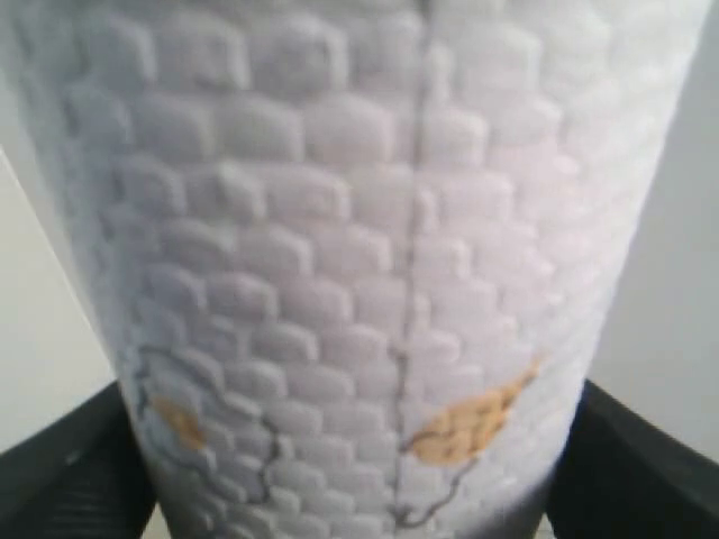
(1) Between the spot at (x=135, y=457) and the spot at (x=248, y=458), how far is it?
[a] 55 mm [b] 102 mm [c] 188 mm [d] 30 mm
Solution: d
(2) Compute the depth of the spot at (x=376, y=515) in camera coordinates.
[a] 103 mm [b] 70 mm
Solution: b
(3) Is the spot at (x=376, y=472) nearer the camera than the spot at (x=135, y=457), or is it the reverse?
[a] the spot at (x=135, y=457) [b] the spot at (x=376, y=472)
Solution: b
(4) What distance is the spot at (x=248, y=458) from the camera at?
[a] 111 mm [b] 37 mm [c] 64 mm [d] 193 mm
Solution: c
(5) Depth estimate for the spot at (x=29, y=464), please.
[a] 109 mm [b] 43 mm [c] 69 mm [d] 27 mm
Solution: c
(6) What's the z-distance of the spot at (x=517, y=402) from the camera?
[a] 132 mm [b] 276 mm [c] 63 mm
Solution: c
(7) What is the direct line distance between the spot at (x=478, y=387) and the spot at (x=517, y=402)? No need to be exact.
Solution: 8 mm
